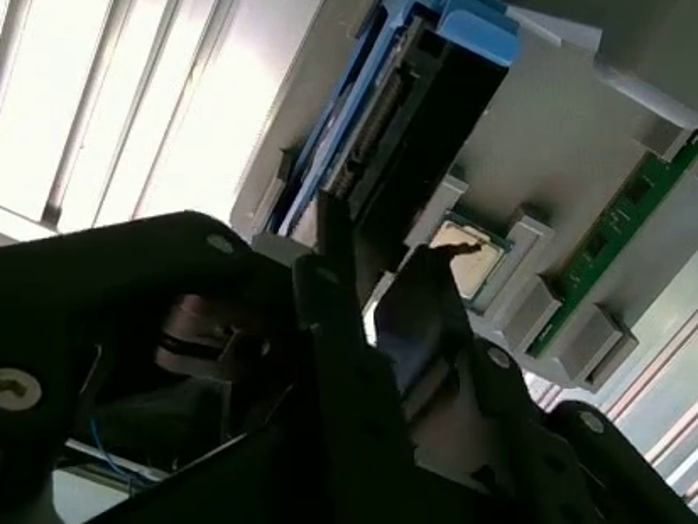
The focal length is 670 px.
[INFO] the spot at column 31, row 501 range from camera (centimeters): 7
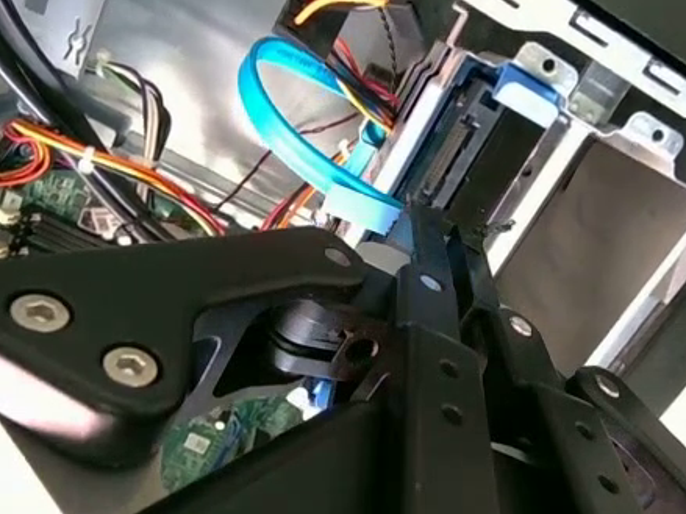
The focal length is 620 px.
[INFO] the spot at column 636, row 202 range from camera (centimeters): 23
